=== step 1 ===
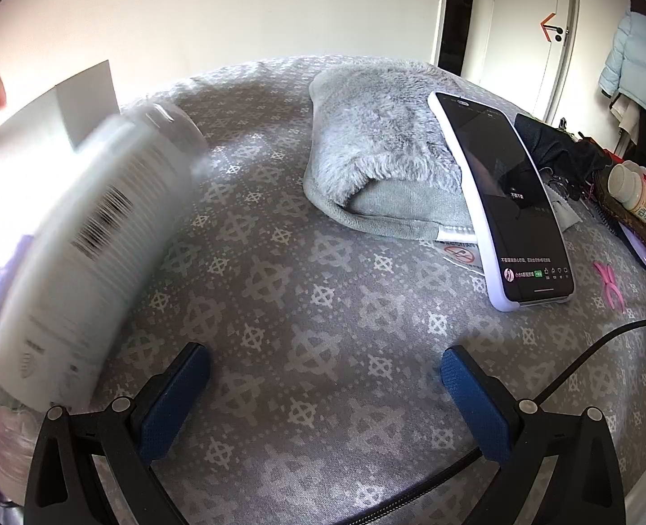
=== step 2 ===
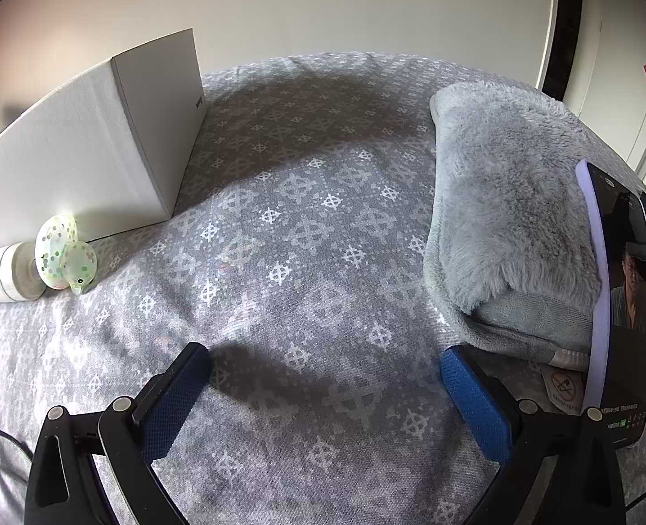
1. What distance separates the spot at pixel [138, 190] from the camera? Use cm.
About 15.3 centimeters.
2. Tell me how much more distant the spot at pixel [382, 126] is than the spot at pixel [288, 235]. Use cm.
About 6.6 centimeters.
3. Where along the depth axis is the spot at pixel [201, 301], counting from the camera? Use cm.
About 14.2 centimeters.
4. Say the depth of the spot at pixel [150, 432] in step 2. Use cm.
About 6.1 centimeters.
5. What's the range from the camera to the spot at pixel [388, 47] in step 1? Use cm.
About 113.7 centimeters.
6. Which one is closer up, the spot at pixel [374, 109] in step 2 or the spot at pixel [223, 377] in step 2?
The spot at pixel [223, 377] in step 2.
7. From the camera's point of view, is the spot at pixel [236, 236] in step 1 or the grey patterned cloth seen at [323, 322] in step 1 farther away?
The spot at pixel [236, 236] in step 1.
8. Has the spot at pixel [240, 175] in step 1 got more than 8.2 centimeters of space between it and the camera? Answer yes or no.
Yes.
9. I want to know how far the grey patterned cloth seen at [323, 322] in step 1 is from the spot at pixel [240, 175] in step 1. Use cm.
About 11.8 centimeters.
